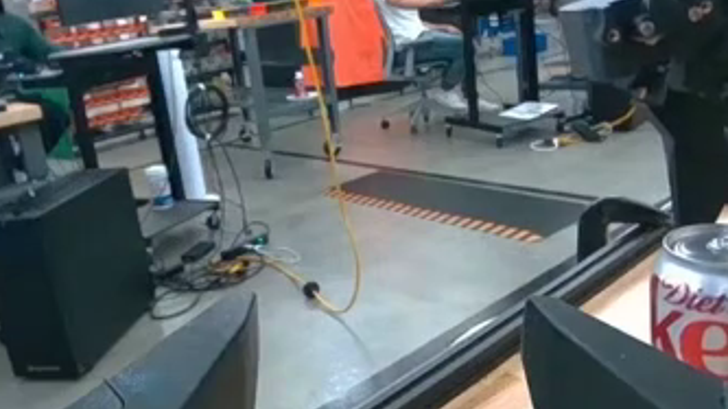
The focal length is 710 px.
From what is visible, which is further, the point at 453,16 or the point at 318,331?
the point at 453,16

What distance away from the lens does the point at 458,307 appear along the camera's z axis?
257.7cm

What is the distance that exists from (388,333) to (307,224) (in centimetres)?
124.3

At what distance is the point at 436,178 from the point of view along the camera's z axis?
4.084 meters

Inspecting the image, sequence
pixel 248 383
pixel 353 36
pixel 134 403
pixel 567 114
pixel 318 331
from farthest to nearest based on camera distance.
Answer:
pixel 353 36, pixel 567 114, pixel 318 331, pixel 248 383, pixel 134 403

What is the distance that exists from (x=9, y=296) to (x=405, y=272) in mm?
1486

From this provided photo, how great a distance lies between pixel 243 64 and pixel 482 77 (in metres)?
1.768

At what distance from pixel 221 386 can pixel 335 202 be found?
3.805 metres

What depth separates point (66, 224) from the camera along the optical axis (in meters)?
2.258

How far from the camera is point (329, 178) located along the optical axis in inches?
169.44

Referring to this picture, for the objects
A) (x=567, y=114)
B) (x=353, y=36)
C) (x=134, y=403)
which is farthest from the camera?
(x=353, y=36)

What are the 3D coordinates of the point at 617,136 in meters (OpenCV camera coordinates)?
(1.535, -0.413, 4.387)

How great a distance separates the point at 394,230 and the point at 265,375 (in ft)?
4.157

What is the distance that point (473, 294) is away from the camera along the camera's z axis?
2662mm

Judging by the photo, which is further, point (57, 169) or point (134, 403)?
point (57, 169)

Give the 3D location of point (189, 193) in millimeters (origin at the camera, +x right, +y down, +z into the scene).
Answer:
(-892, -56, 3556)

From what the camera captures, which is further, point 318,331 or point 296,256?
point 296,256

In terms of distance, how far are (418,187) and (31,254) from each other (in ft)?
7.500

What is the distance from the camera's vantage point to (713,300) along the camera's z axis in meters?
0.306

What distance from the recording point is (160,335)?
2.589 meters

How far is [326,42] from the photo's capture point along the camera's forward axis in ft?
15.765

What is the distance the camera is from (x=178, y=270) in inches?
123.10

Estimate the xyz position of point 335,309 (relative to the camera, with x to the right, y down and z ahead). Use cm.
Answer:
(-11.1, 39.1, 264.5)
